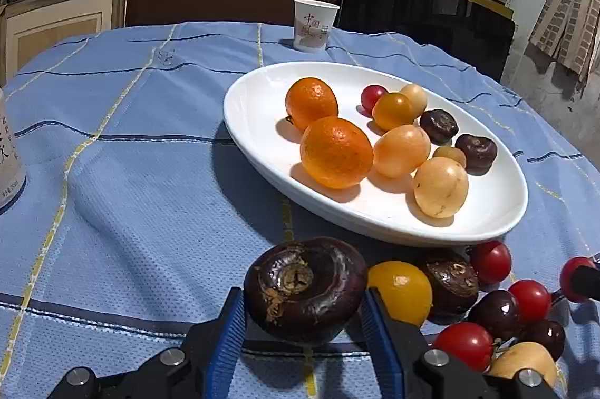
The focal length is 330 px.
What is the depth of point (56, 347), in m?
0.11
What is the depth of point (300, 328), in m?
0.11
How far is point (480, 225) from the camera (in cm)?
20.4
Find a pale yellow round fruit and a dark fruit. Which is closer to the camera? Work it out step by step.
Pale yellow round fruit: at (403, 148), depth ≈ 20.3 cm
Dark fruit: at (303, 288), depth ≈ 11.1 cm
Depths: 11.1 < 20.3
Closer to the camera: dark fruit
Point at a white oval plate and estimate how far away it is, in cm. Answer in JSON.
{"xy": [379, 208], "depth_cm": 20.7}
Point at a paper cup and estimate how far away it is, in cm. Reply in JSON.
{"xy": [312, 15], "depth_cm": 42.4}
